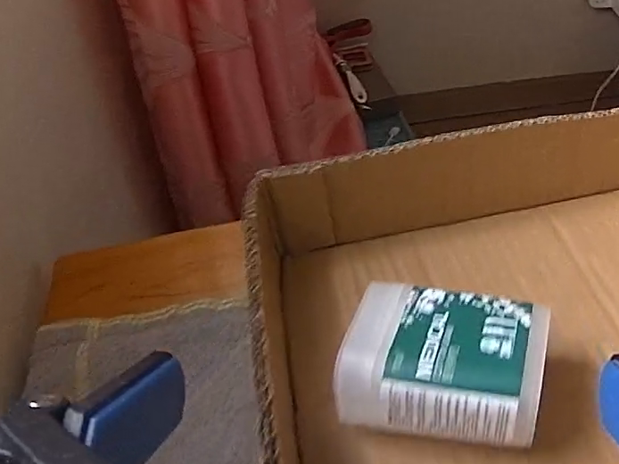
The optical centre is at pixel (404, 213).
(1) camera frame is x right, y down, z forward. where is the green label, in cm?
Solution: (2.3, 5.4, 26.1)
